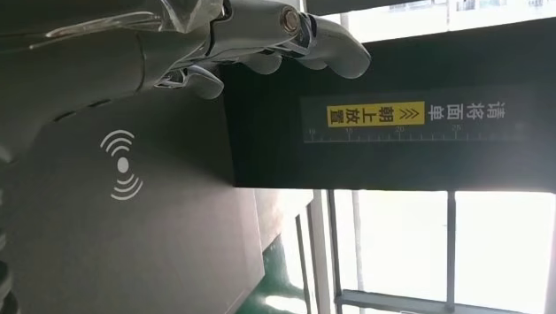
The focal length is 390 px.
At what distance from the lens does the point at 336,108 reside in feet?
1.28

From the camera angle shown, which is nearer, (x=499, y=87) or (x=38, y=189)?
(x=38, y=189)

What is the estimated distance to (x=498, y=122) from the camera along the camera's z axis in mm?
335

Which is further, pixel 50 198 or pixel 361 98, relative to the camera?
pixel 361 98

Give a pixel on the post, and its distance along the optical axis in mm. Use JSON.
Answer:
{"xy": [422, 124], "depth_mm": 361}

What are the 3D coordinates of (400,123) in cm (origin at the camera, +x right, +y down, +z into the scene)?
(11.7, -3.2, 37.0)

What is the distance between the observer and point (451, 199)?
8.941 ft

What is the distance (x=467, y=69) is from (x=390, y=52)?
0.07m

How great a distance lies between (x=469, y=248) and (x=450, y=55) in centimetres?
274.9

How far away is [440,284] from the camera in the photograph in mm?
2838

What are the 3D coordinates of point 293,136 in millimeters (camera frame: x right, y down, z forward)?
(16, -22, 421)

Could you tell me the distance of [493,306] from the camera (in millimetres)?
2677

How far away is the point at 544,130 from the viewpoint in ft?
1.06

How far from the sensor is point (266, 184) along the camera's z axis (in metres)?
0.45

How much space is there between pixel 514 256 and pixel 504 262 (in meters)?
0.07

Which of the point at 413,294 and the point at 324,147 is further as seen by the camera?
the point at 413,294

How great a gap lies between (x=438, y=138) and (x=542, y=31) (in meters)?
0.11

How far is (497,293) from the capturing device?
2.65 metres
